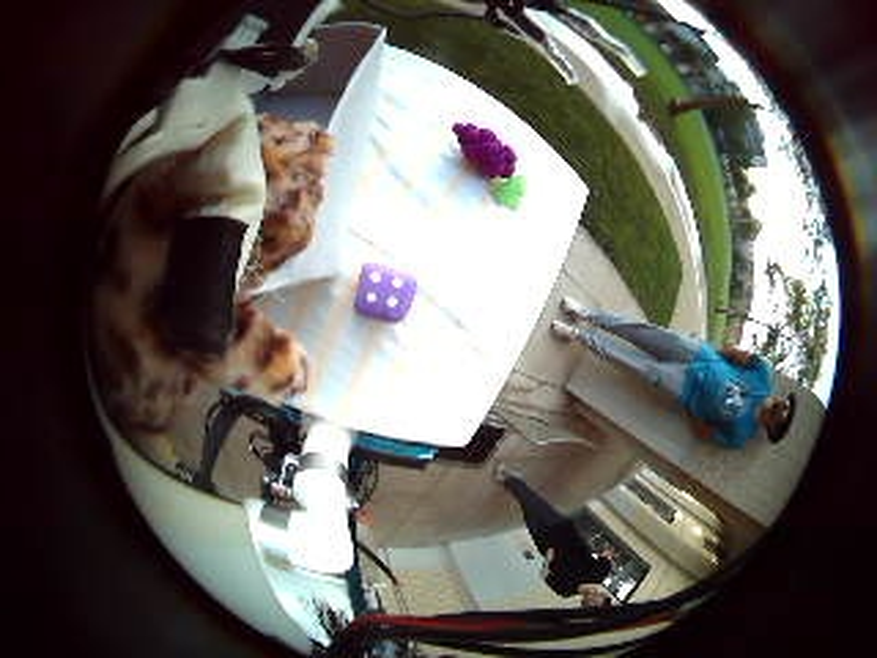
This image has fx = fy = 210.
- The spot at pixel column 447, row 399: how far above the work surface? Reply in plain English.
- It's 0.0 cm up.
